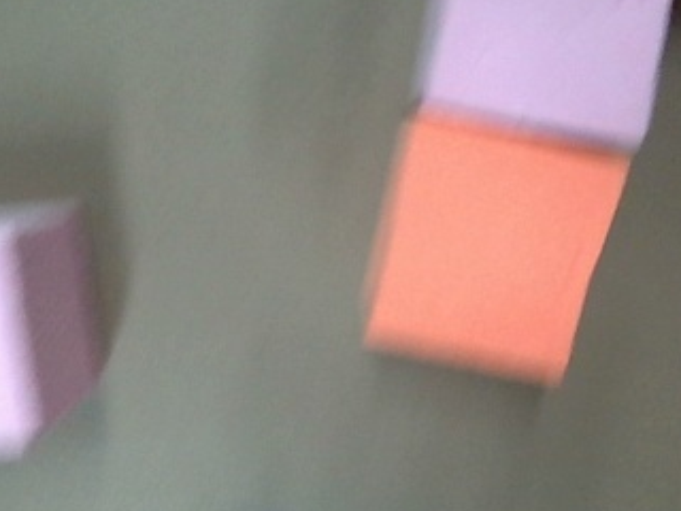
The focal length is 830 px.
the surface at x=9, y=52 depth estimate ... 27.7 cm.
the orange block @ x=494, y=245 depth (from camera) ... 22.7 cm.
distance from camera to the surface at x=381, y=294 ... 23.0 cm.
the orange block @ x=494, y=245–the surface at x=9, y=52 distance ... 17.0 cm.
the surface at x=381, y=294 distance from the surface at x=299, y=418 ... 8.7 cm.
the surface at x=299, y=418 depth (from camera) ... 29.7 cm.
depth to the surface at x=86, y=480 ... 30.4 cm.
